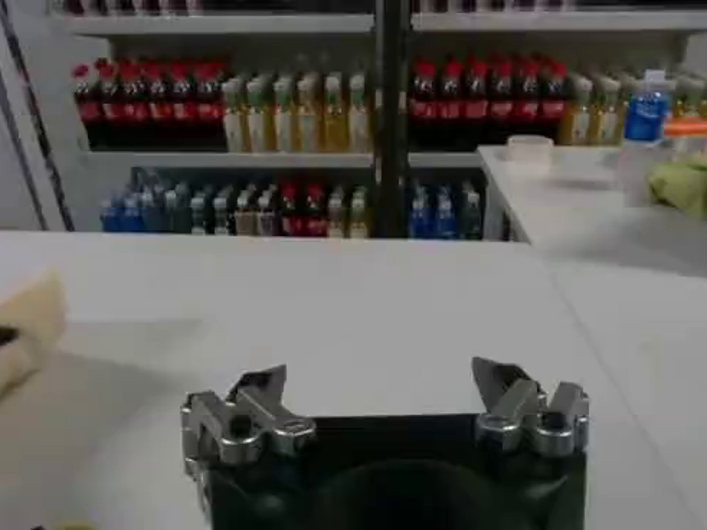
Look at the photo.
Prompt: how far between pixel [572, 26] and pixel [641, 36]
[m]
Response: 0.419 m

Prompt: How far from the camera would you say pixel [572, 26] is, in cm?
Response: 121.9 cm

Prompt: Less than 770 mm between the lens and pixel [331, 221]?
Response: No

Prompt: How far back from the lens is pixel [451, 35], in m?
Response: 1.449 m

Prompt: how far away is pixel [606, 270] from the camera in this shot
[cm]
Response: 58.9 cm

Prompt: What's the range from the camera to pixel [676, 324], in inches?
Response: 18.9 in

